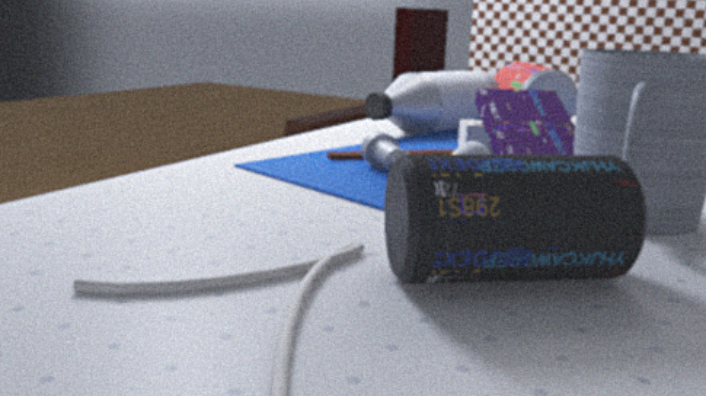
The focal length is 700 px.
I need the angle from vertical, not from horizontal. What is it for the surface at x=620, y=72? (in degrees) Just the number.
1
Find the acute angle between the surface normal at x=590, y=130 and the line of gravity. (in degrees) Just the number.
87
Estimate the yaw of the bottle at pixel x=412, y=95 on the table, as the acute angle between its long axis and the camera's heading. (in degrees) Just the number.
49
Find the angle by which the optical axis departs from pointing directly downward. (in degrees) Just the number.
75
